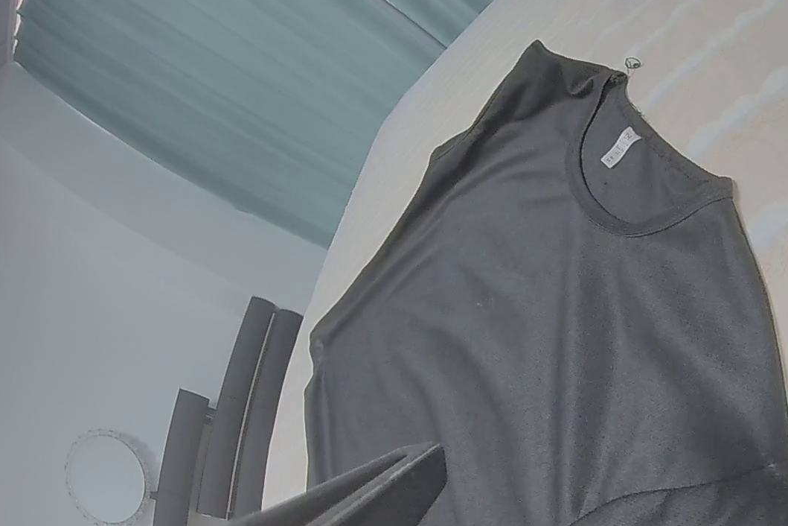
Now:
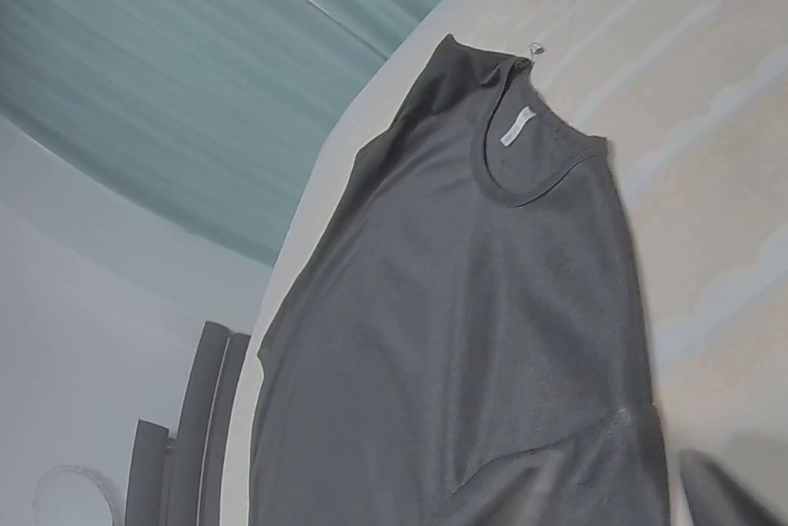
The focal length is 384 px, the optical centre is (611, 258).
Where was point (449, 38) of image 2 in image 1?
[537, 44]
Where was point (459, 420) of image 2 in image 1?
[573, 452]
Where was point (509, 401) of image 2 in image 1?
[633, 440]
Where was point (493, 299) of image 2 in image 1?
[609, 333]
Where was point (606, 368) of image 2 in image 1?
[745, 421]
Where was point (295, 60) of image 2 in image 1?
[351, 46]
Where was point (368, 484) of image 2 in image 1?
[458, 500]
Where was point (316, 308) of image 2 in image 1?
[385, 305]
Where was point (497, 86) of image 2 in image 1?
[589, 99]
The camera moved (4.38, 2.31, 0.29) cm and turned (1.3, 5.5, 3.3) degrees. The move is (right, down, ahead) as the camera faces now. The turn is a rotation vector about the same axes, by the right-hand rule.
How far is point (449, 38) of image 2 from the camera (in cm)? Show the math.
In image 1: (537, 44)
Lens distortion: too large to triangulate
Depth by eye ≈ 32.0 cm
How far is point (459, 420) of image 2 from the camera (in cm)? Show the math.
In image 1: (573, 452)
Lens distortion: too large to triangulate
Depth by eye ≈ 17.2 cm
